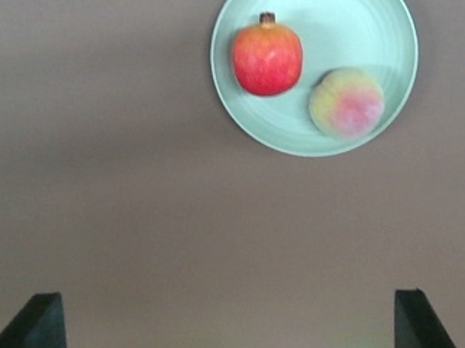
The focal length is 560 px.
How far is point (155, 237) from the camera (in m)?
0.699
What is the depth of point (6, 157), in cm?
67.7
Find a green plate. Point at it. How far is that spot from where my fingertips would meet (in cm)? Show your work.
Where the fingertips would meet: pixel (230, 300), depth ~ 16.4 cm
Green plate: pixel (348, 18), depth ~ 61.8 cm
Forward = object depth - fingertip depth = 61.8 - 16.4 = 45.4 cm
Right of the fingertips ~ 10.0 cm
Down from the fingertips ~ -14.6 cm
Straight-line distance = sqrt(forward**2 + right**2 + down**2) = sqrt(45.4**2 + 10.0**2 + (-14.6)**2) = 48.7 cm
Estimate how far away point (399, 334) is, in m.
0.141
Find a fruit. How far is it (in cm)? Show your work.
Pixel: (268, 47)
Edges: (242, 29), (291, 87)
Apparent size = sqrt((291 - 242)**2 + (87 - 29)**2) = 76 px
True size ~ 7.6 cm
Depth = focal length * true size / apparent size = 560 * 7.6 / 76 = 56.0 cm
